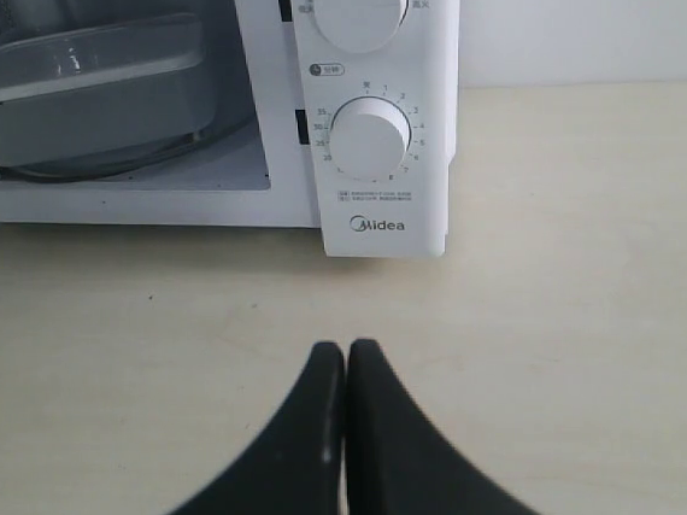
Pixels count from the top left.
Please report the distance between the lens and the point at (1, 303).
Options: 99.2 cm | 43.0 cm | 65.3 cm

43.0 cm

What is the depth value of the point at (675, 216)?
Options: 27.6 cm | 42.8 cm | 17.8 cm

42.8 cm

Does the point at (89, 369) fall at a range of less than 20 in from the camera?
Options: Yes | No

Yes

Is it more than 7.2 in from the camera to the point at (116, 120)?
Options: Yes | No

Yes

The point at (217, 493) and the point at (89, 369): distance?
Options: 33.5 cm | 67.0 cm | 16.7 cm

33.5 cm

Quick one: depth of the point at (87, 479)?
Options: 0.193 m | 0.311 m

0.311 m

